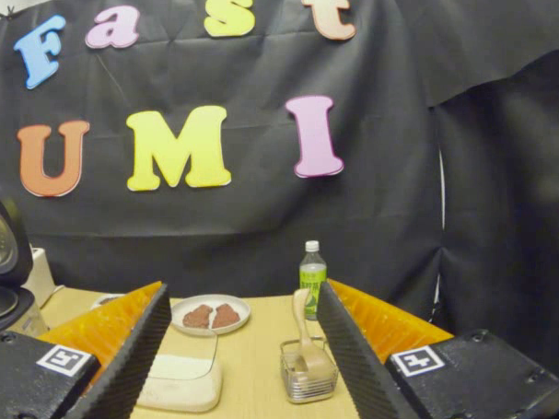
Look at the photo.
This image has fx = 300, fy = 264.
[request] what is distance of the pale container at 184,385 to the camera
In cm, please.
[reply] Close to 34.6 cm.
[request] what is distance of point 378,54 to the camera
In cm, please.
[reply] Close to 93.2 cm.
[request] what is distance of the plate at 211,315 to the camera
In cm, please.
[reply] Close to 68.8 cm.
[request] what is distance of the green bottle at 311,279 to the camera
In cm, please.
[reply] Close to 65.8 cm.
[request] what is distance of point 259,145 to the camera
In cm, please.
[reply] Close to 94.7 cm.
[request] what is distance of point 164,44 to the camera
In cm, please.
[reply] Close to 84.4 cm.
